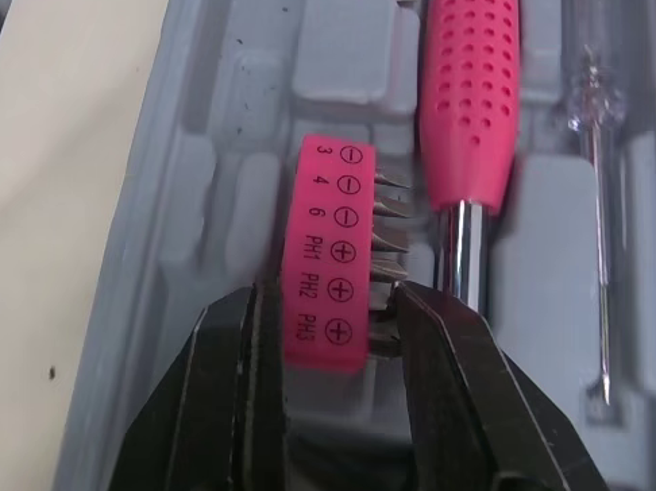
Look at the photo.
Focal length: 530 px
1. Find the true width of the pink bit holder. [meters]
0.017 meters
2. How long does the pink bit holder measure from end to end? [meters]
It's 0.047 meters long.
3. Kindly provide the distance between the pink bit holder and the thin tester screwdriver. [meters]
Close to 0.071 meters.
